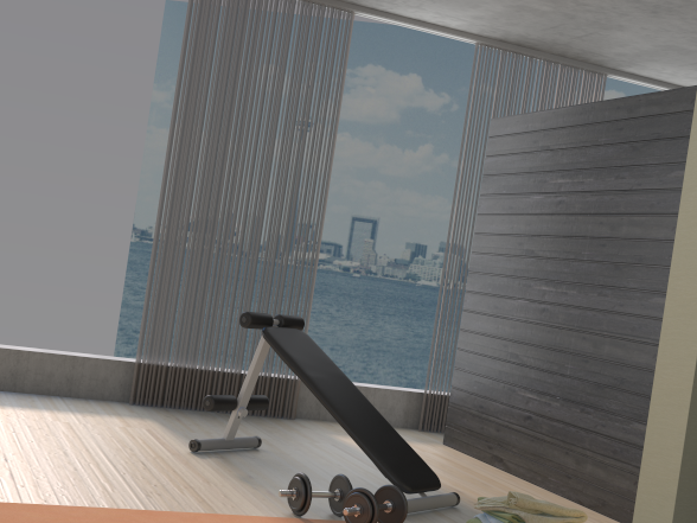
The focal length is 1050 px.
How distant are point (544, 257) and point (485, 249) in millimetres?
679

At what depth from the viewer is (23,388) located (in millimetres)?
6348

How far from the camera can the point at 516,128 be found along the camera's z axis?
657cm

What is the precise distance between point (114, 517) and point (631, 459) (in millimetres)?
2595

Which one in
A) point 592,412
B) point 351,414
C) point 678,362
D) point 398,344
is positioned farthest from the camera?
point 398,344

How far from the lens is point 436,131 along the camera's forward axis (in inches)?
1425

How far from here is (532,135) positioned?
6.38m

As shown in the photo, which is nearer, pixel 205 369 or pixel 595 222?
pixel 595 222

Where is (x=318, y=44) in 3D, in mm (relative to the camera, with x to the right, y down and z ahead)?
(-199, -1417, 6892)

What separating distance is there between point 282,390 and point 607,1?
313cm

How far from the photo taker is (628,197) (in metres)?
5.44

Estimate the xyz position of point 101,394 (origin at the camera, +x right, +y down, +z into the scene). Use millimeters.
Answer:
(-1547, 831, 6530)

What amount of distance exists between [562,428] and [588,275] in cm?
83

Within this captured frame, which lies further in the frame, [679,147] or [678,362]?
[679,147]

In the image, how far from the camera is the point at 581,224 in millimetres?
5792

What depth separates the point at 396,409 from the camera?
7.31 metres

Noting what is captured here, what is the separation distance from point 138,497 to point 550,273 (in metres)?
2.84

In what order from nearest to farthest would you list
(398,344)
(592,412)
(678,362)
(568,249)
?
(678,362) < (592,412) < (568,249) < (398,344)

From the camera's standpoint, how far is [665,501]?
3590 mm

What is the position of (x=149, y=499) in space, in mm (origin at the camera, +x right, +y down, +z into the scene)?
(-790, 949, 4152)

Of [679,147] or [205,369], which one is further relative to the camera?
[205,369]

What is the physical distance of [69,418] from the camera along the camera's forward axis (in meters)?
5.73

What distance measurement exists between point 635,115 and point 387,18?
2155mm
